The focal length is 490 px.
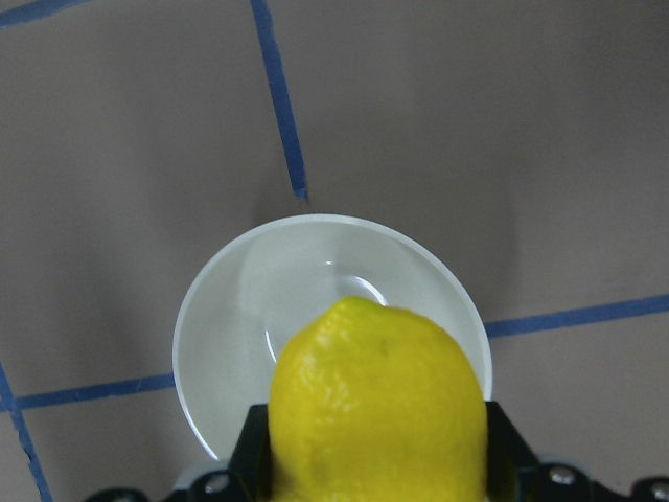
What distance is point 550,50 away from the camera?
249mm

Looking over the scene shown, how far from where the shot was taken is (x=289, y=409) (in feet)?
0.454

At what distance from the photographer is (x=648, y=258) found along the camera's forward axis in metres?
0.264

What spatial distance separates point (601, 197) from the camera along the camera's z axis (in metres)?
0.261

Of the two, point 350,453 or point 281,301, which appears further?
point 281,301

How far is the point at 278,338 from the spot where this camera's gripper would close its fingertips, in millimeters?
147

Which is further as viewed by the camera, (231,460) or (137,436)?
(137,436)

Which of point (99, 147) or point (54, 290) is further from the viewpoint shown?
point (54, 290)

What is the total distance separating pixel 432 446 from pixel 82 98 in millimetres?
281

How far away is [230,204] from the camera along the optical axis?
0.296 m

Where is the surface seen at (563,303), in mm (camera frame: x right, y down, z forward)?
(130, 29, 276)

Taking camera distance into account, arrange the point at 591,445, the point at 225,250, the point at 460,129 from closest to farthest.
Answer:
the point at 225,250 < the point at 460,129 < the point at 591,445

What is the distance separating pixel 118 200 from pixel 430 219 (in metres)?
0.193

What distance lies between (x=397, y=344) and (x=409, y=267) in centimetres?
13.2

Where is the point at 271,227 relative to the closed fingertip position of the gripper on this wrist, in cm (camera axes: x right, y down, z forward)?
(-4.1, -6.9, 5.8)

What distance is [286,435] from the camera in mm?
136

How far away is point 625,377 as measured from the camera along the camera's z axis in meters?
0.279

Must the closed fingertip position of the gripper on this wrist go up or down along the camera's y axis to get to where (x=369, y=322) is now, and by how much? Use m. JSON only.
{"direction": "up", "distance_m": 0.037}

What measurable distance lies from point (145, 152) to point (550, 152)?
234mm

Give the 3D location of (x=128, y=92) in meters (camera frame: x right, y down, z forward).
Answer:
(-0.123, -0.095, 0.287)

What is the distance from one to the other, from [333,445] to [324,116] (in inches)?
7.55

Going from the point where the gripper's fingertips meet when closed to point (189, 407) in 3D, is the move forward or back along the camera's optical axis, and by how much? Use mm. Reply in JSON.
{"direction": "forward", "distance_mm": 93}

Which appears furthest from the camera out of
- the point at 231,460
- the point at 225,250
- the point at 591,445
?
the point at 591,445

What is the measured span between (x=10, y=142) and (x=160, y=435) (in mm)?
216

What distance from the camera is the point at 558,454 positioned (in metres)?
0.295

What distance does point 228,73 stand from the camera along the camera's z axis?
0.277 metres

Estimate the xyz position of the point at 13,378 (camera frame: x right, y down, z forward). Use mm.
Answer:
(-230, 89, 344)
